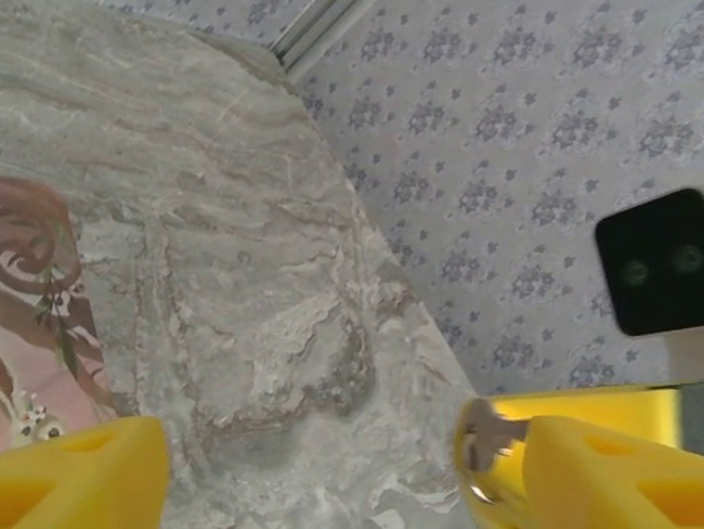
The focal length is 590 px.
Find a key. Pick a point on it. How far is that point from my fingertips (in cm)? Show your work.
Where the fingertips would meet: pixel (345, 449), depth ≈ 9.3 cm
Key: pixel (489, 433), depth ≈ 11.6 cm
Forward = object depth − fingertip depth = 11.6 − 9.3 = 2.3 cm
Right of the fingertips ≈ 2.9 cm
Down from the fingertips ≈ 0.6 cm
Total distance = √(forward² + right² + down²) = √(2.3² + 2.9² + 0.6²) = 3.7 cm
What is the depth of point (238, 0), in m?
0.665
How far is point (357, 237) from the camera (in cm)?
63.3
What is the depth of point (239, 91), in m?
0.627
